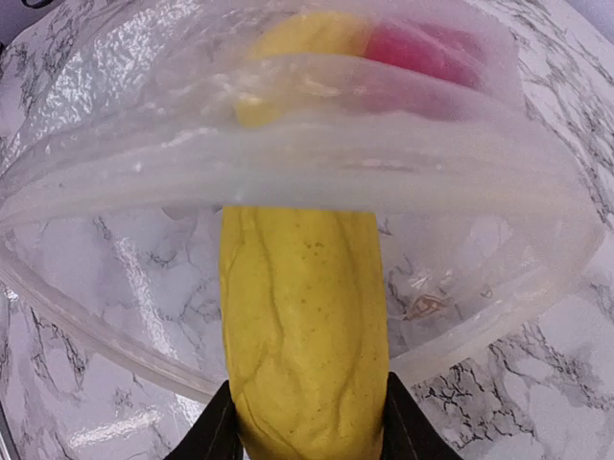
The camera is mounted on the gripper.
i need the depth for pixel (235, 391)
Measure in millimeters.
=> 75 millimeters.
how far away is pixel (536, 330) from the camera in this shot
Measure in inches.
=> 6.1 inches.
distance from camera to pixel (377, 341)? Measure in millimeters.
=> 77 millimeters.
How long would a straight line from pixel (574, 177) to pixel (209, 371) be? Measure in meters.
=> 0.273 meters.
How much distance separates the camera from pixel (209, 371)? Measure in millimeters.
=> 169 millimeters.
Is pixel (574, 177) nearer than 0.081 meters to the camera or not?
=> No.
